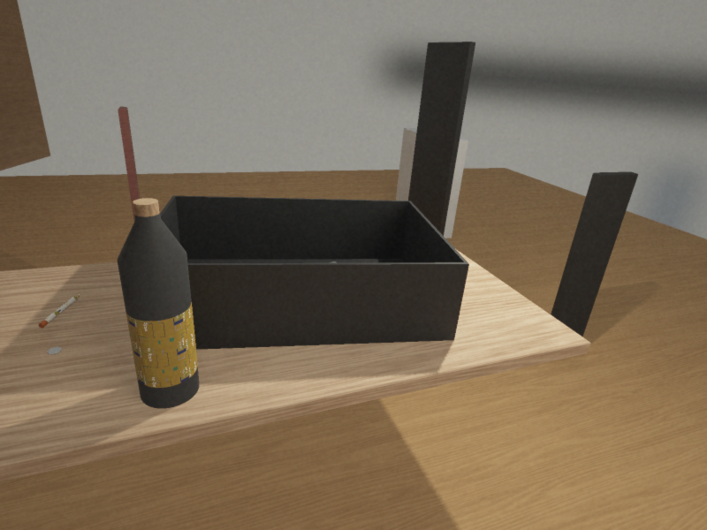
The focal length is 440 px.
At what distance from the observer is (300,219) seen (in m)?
1.141

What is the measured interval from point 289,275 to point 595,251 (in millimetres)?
1690

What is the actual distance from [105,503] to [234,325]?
99.9 cm

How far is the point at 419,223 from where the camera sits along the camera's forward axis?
1082 millimetres

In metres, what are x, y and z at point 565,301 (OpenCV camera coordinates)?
(0.979, 0.170, 2.037)

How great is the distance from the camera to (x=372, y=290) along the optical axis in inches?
31.86

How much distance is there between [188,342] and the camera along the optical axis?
653 mm

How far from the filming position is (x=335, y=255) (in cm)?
120.1

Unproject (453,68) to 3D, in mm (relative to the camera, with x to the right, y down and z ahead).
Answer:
(552, -1082, 2424)

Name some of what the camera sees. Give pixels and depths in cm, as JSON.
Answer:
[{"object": "bottle", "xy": [158, 309], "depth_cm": 59.8}, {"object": "pen", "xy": [58, 311], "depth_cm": 86.9}]

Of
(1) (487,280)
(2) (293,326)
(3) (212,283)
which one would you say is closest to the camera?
(3) (212,283)

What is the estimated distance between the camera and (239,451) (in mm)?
1562

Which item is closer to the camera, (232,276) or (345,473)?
(232,276)

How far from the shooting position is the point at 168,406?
2.188ft

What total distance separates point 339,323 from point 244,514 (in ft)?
2.928

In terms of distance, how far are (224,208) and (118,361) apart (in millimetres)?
466

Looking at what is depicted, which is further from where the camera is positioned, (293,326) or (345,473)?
(345,473)

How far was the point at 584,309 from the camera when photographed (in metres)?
2.116
